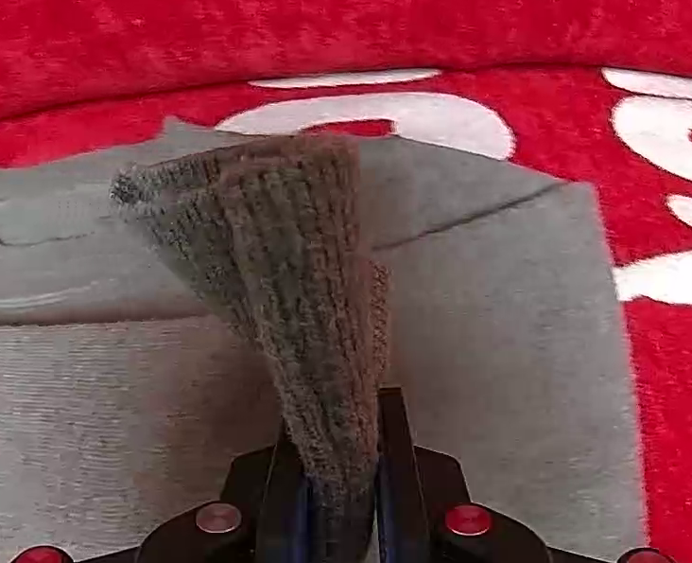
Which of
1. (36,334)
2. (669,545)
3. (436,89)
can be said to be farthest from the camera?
(436,89)

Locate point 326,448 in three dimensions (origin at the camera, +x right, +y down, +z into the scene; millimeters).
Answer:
(-3, 27, 93)

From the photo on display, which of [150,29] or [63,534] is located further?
[150,29]

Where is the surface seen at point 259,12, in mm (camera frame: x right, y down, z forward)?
(-35, -109, 219)

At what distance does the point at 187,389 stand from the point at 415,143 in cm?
13.6

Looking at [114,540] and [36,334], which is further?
[36,334]

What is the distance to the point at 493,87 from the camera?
277mm

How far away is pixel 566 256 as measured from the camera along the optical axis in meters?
0.202

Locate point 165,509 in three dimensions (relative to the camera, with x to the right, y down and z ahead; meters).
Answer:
(-0.059, 0.075, 0.175)

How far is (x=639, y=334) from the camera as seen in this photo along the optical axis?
20.4 cm

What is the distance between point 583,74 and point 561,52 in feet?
0.121

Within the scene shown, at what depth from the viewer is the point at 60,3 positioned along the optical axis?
200mm

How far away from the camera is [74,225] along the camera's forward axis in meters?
0.239

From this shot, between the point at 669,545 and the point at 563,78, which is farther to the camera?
the point at 563,78

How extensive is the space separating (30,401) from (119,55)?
15.2 centimetres

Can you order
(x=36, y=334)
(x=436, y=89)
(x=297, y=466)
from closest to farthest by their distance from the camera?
1. (x=297, y=466)
2. (x=36, y=334)
3. (x=436, y=89)

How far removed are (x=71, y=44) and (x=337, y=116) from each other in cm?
12.9

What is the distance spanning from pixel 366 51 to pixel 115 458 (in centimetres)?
19.8

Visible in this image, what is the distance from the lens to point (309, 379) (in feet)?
0.297

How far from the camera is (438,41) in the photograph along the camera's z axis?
0.801 ft

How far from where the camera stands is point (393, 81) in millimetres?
280

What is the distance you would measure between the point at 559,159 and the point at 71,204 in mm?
225

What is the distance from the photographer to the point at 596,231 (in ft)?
0.675
